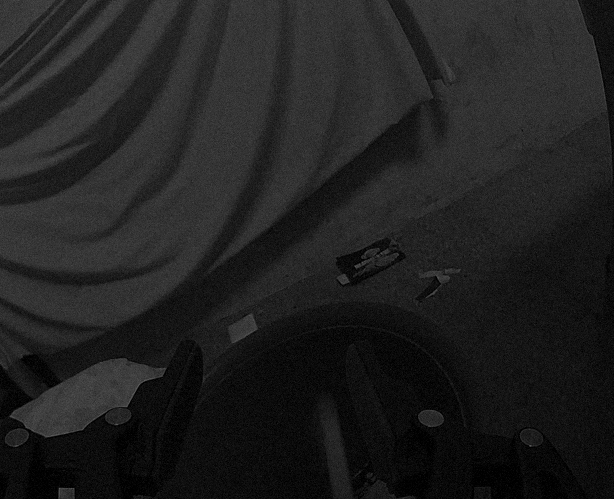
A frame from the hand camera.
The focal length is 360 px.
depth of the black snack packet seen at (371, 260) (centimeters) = 111.7
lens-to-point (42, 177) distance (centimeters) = 82.0
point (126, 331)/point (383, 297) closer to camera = point (383, 297)
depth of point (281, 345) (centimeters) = 30.7
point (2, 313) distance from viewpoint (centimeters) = 88.3
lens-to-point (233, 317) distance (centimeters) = 118.8
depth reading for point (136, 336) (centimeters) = 117.0
